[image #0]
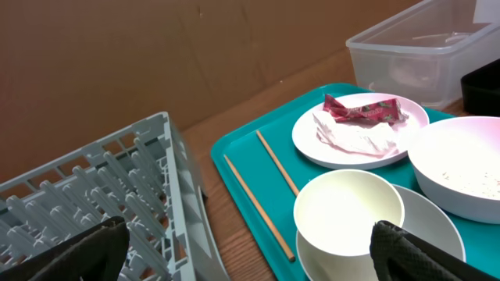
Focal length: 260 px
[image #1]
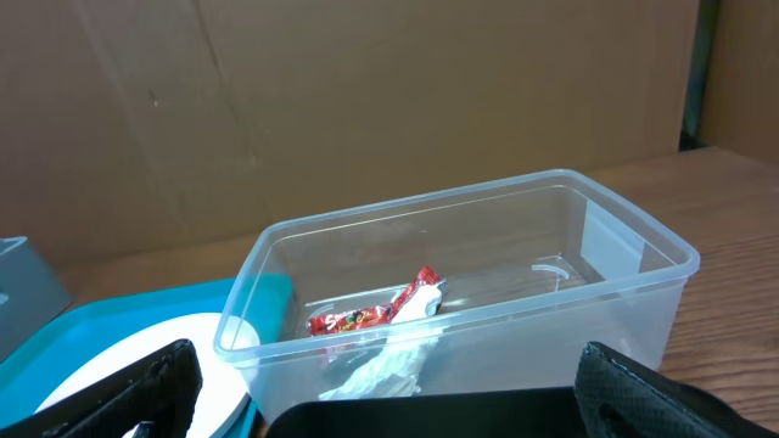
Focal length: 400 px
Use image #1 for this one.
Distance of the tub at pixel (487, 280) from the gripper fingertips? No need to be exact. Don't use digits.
Three hundred thirty-seven millimetres.

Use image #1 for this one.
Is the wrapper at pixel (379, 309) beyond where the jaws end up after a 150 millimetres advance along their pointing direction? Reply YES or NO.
YES.

